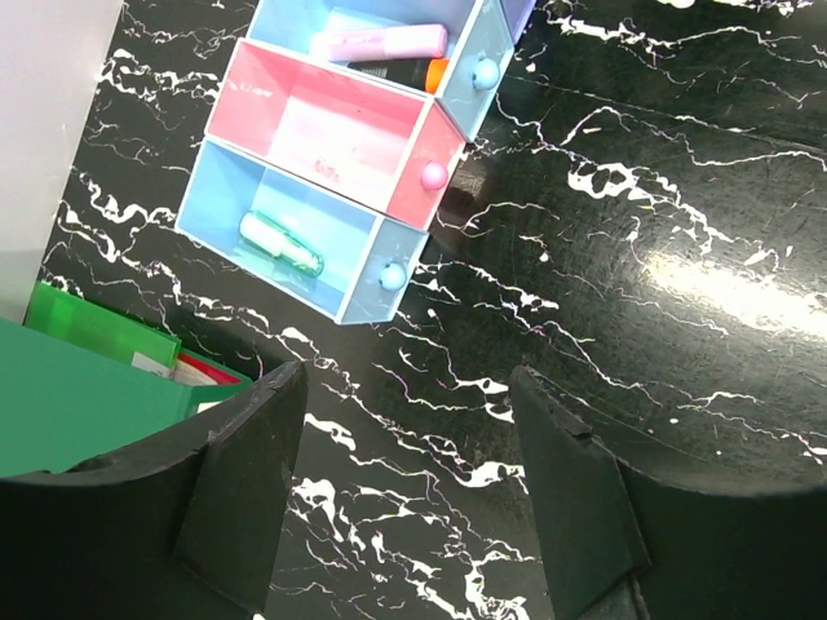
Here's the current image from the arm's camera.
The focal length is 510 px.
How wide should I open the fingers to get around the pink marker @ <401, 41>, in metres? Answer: From the image, the width of the pink marker @ <401, 41> is estimated at 0.023m.
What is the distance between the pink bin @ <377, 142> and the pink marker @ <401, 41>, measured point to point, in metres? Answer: Taking depth into account, the pink bin @ <377, 142> and the pink marker @ <401, 41> are 0.074m apart.
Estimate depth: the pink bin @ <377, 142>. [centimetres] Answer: Measured from the camera, the pink bin @ <377, 142> is 39.4cm away.
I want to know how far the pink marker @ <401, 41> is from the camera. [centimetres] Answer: The pink marker @ <401, 41> has a depth from the camera of 37.1cm.
